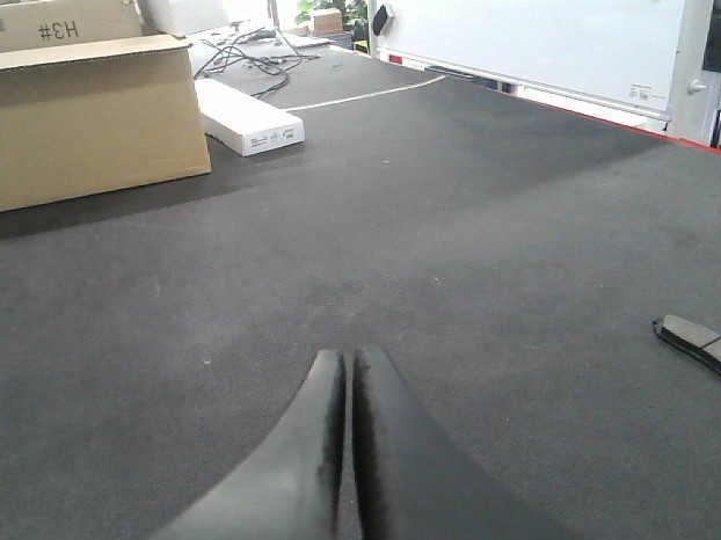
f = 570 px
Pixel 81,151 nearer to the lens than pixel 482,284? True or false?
False.
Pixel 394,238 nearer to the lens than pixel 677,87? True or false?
True.
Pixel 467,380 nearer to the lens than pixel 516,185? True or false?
True.
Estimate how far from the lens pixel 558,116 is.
It's 120.0 centimetres away.
